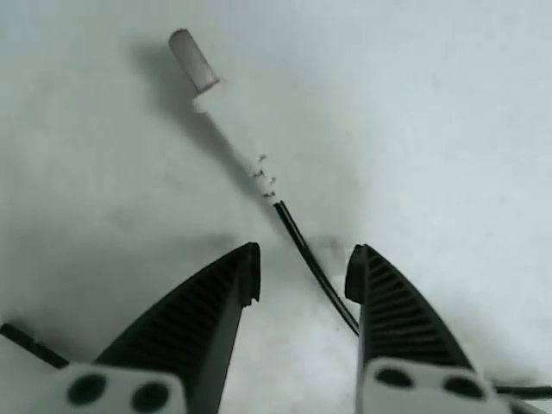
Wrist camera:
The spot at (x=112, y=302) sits 13.1 centimetres from the camera.
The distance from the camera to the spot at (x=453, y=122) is 13.0 centimetres.
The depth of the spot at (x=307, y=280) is 13.4 centimetres.
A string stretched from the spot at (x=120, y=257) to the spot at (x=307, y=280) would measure 6.3 centimetres.
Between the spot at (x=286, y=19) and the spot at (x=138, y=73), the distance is 4.9 centimetres.
